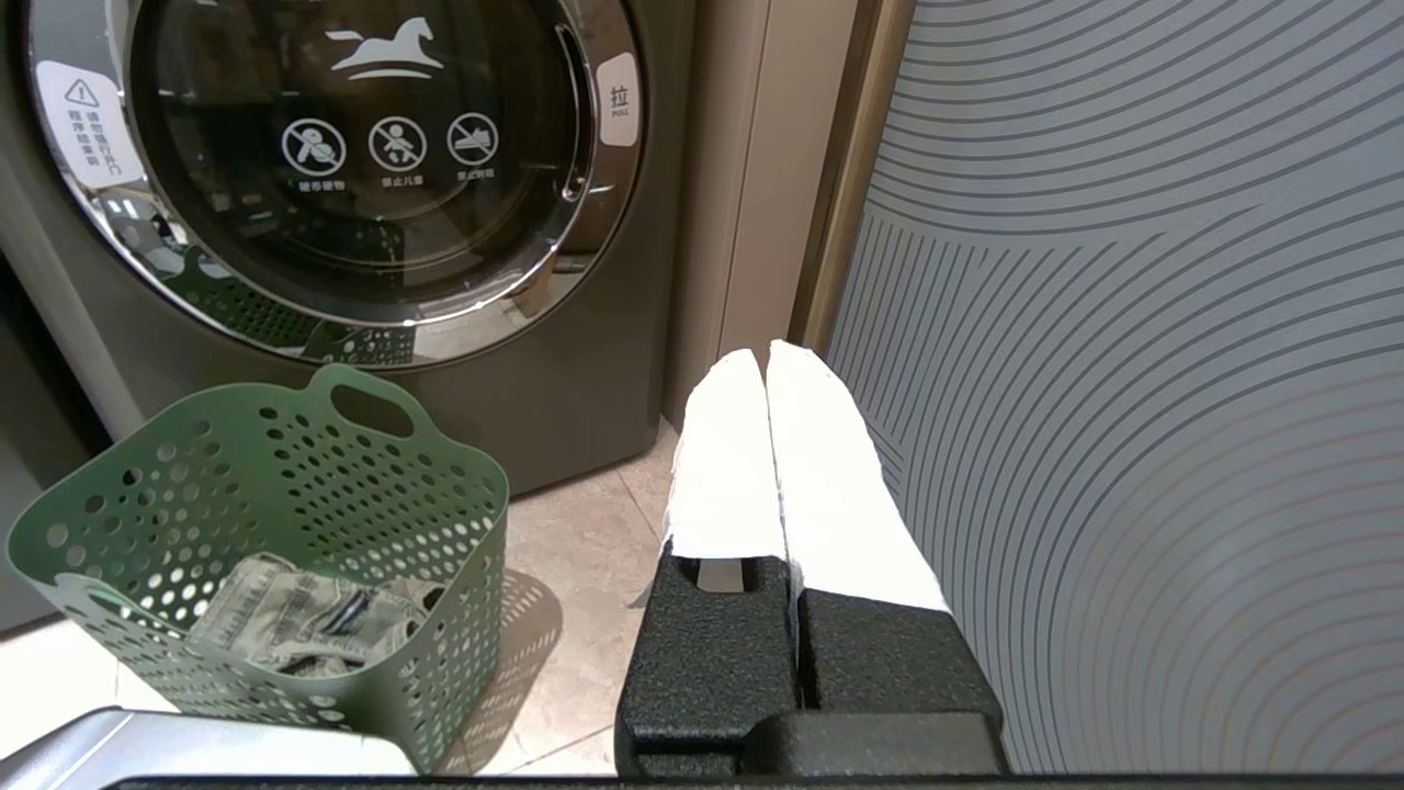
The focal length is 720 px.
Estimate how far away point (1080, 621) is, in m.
0.502
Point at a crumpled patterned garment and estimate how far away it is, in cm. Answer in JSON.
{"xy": [296, 627], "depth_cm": 81.4}
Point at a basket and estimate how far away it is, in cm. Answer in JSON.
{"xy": [273, 528], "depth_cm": 88.2}
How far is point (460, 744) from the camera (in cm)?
81.7
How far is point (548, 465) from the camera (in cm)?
108.1
